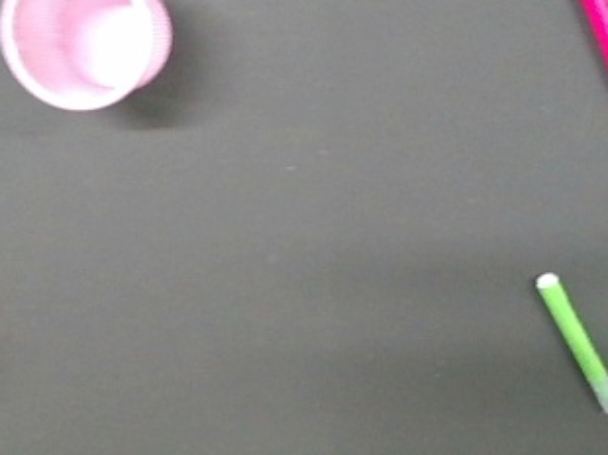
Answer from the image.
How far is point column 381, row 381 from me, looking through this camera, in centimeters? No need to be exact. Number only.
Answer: 61
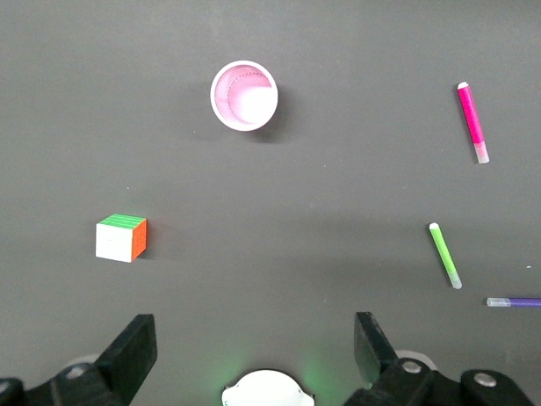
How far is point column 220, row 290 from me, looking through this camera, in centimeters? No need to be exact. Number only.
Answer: 64
